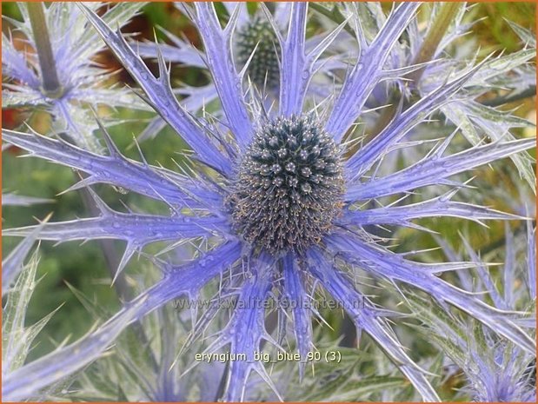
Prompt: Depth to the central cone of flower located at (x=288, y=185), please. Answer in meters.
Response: 0.156 m.

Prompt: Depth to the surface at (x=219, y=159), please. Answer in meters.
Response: 0.162 m.

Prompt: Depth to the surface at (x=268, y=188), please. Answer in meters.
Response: 0.157 m.

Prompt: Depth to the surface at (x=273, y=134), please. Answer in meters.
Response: 0.159 m.

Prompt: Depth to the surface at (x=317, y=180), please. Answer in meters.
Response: 0.155 m.

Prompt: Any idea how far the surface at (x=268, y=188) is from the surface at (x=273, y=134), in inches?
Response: 0.4 in.

